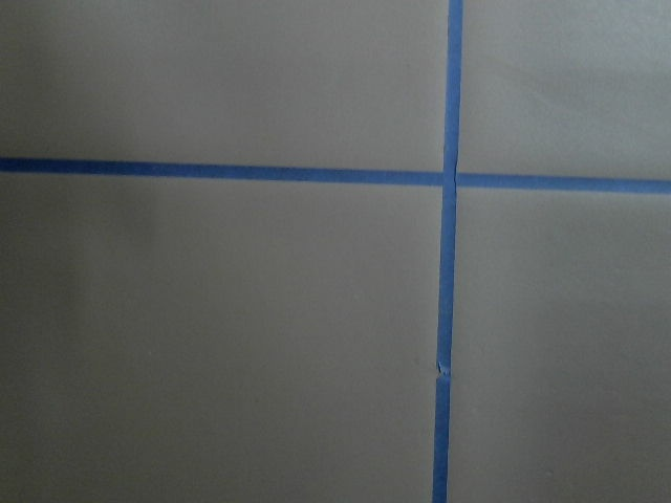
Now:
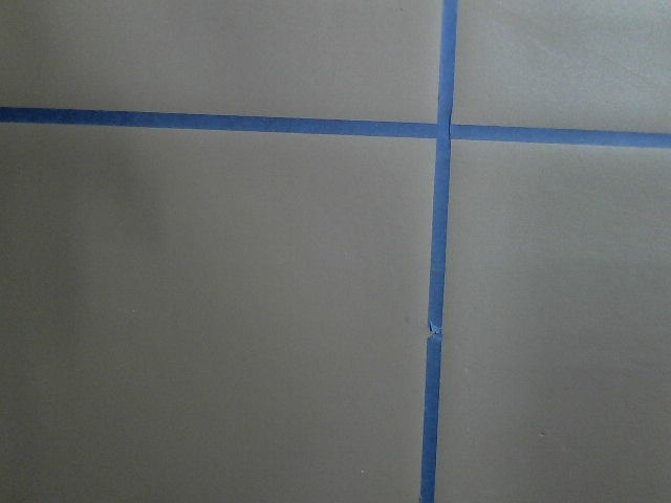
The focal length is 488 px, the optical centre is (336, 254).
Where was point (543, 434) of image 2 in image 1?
[551, 474]
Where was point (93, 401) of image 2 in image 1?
[112, 441]
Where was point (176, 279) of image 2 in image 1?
[193, 321]
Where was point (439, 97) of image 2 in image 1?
[445, 148]
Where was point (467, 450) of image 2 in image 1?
[476, 489]
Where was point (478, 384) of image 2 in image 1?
[486, 424]
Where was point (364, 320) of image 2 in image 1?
[374, 361]
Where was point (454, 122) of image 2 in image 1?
[460, 170]
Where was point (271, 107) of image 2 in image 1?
[284, 157]
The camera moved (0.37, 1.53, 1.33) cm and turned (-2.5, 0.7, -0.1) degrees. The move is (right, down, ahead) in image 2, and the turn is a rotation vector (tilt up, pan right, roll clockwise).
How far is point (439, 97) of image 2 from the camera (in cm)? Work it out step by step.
Same point in image 1: (445, 148)
Lens distortion: small
Corrected for the turn = (445, 148) rotated by (2.5, -0.7, 0.1) degrees = (440, 126)
Parallax in y = 126 - 97 = 29 px
Pixels from centre = 126 - 254 = -128 px
Depth = (focal length · move down - pixels from centre · move ahead) / parallax = (488 · 1.53 - (-128) · 1.33) / 29 = (746.64 - (-170.24)) / 29 = 916.88 / 29 = 31.6 cm
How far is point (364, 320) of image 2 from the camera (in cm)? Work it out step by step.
Same point in image 1: (374, 361)
Lens distortion: small
Corrected for the turn = (374, 361) rotated by (2.5, -0.7, 0.1) degrees = (368, 339)
Parallax in y = 339 - 320 = 19 px
Pixels from centre = 339 - 254 = 85 px
Depth = (focal length · move down - pixels from centre · move ahead) / parallax = (488 · 1.53 - 85 · 1.33) / 19 = (746.64 - 113.05) / 19 = 633.59 / 19 = 33.3 cm
